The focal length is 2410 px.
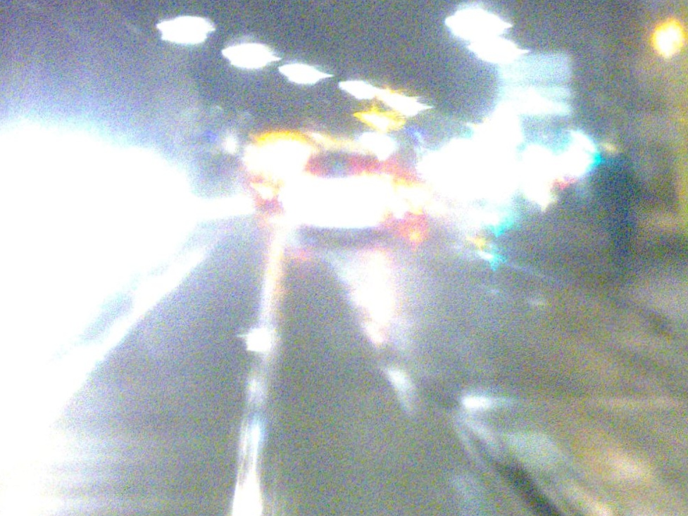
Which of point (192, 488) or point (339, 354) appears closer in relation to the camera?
point (192, 488)

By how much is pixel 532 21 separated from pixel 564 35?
0.89m

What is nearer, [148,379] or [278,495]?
[278,495]

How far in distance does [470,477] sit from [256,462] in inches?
52.8

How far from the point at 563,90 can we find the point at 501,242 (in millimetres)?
10048

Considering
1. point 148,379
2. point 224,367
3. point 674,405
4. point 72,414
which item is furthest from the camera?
point 224,367

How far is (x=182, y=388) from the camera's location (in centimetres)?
1769

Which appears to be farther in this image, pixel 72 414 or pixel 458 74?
pixel 458 74

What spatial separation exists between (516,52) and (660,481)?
163ft

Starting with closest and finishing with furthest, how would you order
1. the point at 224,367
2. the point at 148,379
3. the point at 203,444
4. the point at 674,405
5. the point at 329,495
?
the point at 329,495 < the point at 203,444 < the point at 674,405 < the point at 148,379 < the point at 224,367

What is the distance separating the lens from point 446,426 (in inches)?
573

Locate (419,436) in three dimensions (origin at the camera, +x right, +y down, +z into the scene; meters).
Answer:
(0.44, 1.04, 14.15)

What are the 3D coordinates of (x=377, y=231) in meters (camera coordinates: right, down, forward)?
(0.68, -0.54, 49.99)

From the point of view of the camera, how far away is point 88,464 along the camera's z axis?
42.1 feet

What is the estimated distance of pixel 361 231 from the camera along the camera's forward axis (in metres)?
50.0

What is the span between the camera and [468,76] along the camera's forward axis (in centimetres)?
7036

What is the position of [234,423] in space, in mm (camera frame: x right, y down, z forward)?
(-671, 1005, 14757)

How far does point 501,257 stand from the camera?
6106cm

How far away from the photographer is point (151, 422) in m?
14.7

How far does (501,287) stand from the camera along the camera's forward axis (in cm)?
6129

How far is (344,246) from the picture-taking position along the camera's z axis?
49971 mm

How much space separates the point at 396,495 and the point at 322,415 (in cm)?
379

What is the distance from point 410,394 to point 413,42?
4468 centimetres
